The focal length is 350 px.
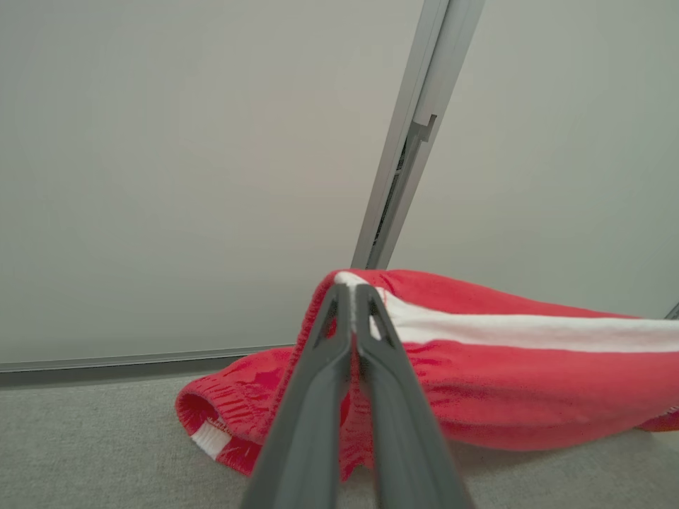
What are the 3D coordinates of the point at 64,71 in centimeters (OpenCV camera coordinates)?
(-20.6, -13.8, 27.0)

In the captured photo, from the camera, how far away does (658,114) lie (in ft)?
1.386

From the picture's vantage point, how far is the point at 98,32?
26.0 centimetres

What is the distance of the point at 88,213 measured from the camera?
33.5cm

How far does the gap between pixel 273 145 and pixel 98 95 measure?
0.140 meters

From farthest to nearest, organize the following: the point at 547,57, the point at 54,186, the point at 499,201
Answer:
1. the point at 499,201
2. the point at 547,57
3. the point at 54,186

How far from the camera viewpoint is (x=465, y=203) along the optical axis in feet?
1.447

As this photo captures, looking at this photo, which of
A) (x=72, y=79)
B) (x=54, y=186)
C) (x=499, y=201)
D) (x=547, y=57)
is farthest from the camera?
(x=499, y=201)

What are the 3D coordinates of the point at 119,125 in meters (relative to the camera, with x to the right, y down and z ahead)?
(-0.181, -0.107, 0.299)

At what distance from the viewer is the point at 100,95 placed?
28.5 centimetres

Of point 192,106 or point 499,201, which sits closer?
point 192,106

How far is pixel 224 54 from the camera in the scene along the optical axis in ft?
0.938

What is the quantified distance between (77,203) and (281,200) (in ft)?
0.602

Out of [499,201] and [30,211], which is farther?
[499,201]

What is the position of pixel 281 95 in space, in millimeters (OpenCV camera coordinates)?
(-50, -140, 313)

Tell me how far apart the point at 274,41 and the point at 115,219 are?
0.218m

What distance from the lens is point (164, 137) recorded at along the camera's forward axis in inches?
12.28

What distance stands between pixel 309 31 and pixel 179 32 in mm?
99

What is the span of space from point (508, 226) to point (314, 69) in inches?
12.69

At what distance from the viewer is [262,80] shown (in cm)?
30.3

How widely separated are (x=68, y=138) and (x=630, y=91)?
59.0 centimetres

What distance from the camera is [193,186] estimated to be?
1.113ft

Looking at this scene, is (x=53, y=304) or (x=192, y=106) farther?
(x=53, y=304)
